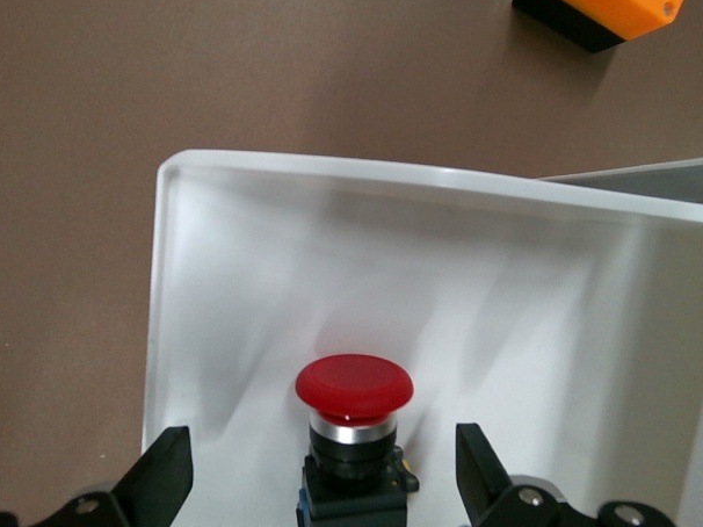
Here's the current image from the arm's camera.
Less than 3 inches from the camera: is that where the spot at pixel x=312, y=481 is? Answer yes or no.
no

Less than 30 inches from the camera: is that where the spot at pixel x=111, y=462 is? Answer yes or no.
yes

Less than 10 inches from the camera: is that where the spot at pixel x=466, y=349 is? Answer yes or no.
yes

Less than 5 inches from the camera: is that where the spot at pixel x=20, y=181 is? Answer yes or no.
no

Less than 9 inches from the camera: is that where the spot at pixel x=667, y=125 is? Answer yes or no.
no

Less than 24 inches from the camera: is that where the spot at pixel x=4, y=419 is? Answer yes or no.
yes

